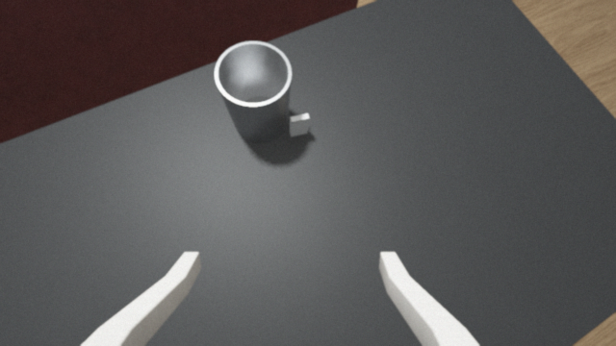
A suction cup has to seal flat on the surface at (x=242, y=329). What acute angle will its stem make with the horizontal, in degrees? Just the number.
90

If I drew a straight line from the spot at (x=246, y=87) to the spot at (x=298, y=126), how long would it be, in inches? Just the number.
4.0

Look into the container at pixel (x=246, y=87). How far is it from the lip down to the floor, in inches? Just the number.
4.6

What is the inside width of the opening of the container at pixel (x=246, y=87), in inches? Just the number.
3.4

